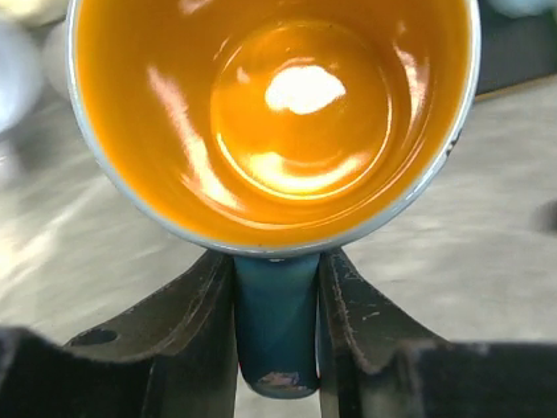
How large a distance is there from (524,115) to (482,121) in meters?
0.072

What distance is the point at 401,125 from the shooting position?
0.127 m

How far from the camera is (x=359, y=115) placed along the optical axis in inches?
5.22

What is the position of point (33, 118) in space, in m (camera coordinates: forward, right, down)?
(0.403, -0.188, -0.070)

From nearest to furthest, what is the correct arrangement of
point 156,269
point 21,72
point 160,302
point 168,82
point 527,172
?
point 160,302 → point 168,82 → point 21,72 → point 156,269 → point 527,172

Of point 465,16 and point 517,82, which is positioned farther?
point 517,82

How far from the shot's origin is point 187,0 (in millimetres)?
119

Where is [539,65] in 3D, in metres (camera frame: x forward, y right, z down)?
(0.632, 0.331, -0.182)

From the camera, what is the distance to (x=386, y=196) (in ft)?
0.333

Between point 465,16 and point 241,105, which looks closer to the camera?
point 465,16

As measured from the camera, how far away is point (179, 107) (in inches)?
4.97

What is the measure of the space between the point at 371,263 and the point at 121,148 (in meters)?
0.412

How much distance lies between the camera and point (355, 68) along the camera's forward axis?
133 millimetres

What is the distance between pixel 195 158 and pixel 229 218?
20 millimetres

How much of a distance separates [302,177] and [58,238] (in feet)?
1.040

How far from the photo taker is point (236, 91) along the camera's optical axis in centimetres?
13.5

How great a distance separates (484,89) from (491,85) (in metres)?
0.013

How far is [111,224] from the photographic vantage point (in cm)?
41.3

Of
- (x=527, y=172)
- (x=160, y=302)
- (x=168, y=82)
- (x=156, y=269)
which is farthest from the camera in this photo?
(x=527, y=172)

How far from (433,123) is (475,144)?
1.663 feet

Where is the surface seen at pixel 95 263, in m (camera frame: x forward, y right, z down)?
(0.405, -0.139, 0.042)

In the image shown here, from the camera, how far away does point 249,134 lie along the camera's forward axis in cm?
13.4

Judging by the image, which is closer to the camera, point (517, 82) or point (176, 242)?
point (176, 242)
